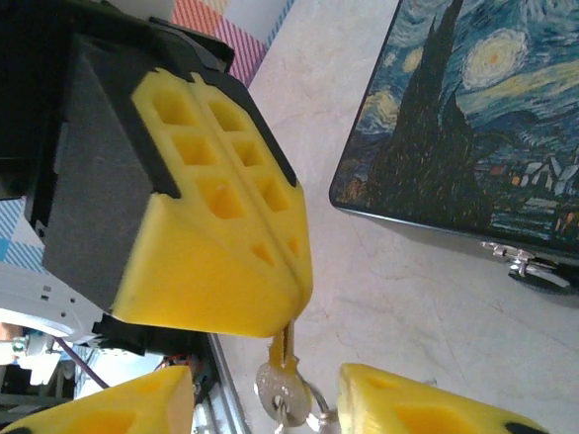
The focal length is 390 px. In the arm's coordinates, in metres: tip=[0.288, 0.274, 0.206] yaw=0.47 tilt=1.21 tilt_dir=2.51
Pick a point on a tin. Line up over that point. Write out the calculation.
Tin: at (460, 119)
Spot straight below the gripper: (560, 424)
Gap right in the image ~ 0.031 m, after correcting for the viewing angle (in raw pixels, the point is left of the landing spot)
Gap up in the image ~ 0.136 m
Image right, in the arm's axes = (cos(yaw), sin(yaw)) = (cos(0.47), sin(0.47)) = (0.892, 0.453)
Image up, in the arm's axes = (-sin(yaw), cos(yaw)) = (-0.453, 0.892)
Move = gap right * image right + gap up * image up = 0.031 * (0.892, 0.453) + 0.136 * (-0.453, 0.892) = (-0.034, 0.135) m
New position = tip + move = (0.288, 0.274) + (-0.034, 0.135) = (0.254, 0.409) m
Distance to move = sqrt((-0.034)**2 + 0.135**2) = 0.139 m
Already lined up (within 0.02 m)? 0.139 >= 0.02, so no
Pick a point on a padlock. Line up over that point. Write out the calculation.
Padlock: at (525, 261)
Spot straight below the gripper: (560, 424)
Gap right in the image ~ 0.029 m, after correcting for the viewing angle (in raw pixels, the point is left of the landing spot)
Gap up in the image ~ 0.062 m
Image right, in the arm's axes = (cos(yaw), sin(yaw)) = (cos(0.47), sin(0.47)) = (0.892, 0.453)
Image up, in the arm's axes = (-sin(yaw), cos(yaw)) = (-0.453, 0.892)
Move = gap right * image right + gap up * image up = 0.029 * (0.892, 0.453) + 0.062 * (-0.453, 0.892) = (-0.002, 0.068) m
New position = tip + move = (0.288, 0.274) + (-0.002, 0.068) = (0.286, 0.342) m
Distance to move = sqrt((-0.002)**2 + 0.068**2) = 0.068 m
Already lined up (within 0.02 m)? 0.068 >= 0.02, so no
